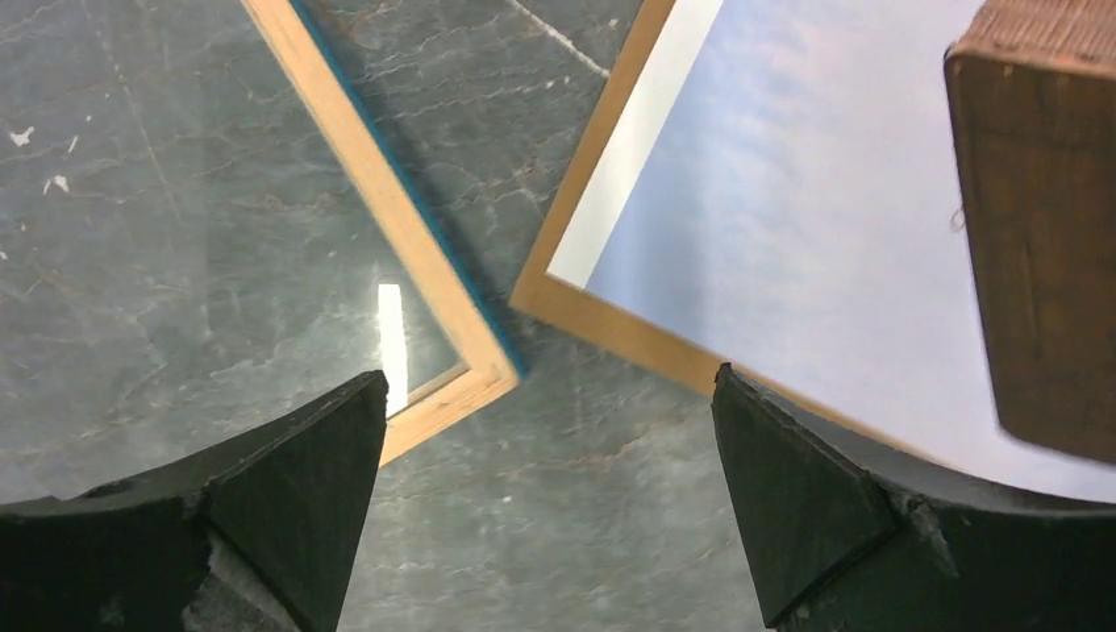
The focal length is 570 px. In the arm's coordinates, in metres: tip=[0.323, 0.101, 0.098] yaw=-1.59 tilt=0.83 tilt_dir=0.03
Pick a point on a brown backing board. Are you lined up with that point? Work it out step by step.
Brown backing board: at (563, 306)
Going straight down, the gripper lands at: (561, 346)
Gap right in the image ≈ 0.001 m
Gap up in the image ≈ 0.017 m
Image right, in the arm's axes = (cos(yaw), sin(yaw)) = (cos(-1.59), sin(-1.59)) = (-0.019, -1.000)
Image up, in the arm's axes = (-sin(yaw), cos(yaw)) = (1.000, -0.019)
Move = gap right * image right + gap up * image up = 0.001 * (-0.019, -1.000) + 0.017 * (1.000, -0.019) = (0.017, -0.001) m
Goal = tip + move = (0.323, 0.101) + (0.017, -0.001) = (0.340, 0.100) m
Length of the move = sqrt(0.017^2 + (-0.001)^2) = 0.017 m
Lined up (within 0.02 m)? 0.017 < 0.02, so yes
